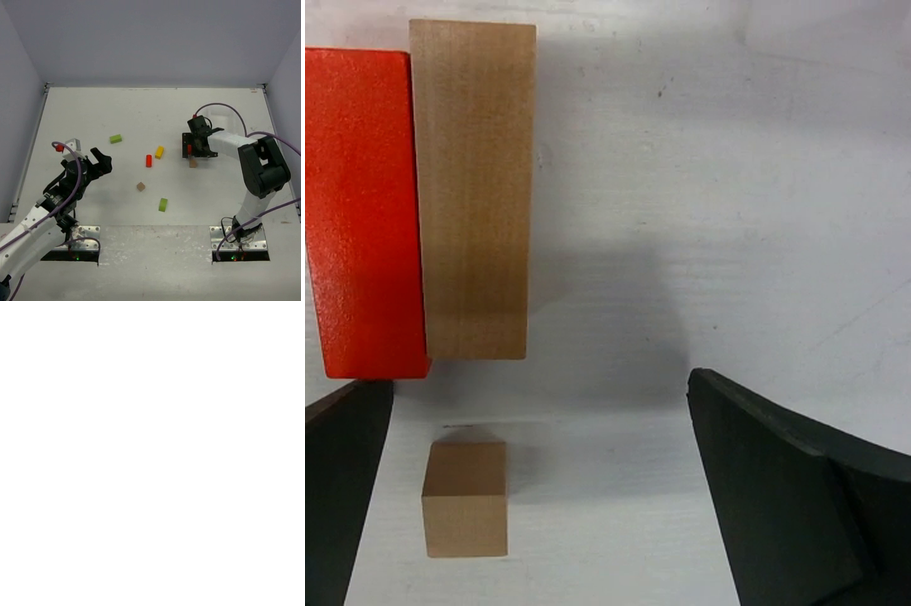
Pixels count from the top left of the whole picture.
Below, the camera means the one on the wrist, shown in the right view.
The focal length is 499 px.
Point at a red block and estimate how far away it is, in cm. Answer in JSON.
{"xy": [356, 208], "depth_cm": 10.6}
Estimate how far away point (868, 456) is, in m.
0.079
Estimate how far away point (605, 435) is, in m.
0.165
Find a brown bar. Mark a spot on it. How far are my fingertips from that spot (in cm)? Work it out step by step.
Where the fingertips would meet: at (544, 370), depth: about 14.9 cm
Brown bar: at (472, 189), depth: about 10.7 cm
Forward = object depth - fingertip depth = 10.7 - 14.9 = -4.2 cm
Right of the fingertips: about -1.5 cm
Down from the fingertips: about -4.4 cm
Total distance = sqrt(forward^2 + right^2 + down^2) = sqrt((-4.2)^2 + (-1.5)^2 + (-4.4)^2) = 6.3 cm
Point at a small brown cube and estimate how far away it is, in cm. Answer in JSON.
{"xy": [466, 499], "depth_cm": 14.3}
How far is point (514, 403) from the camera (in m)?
0.158
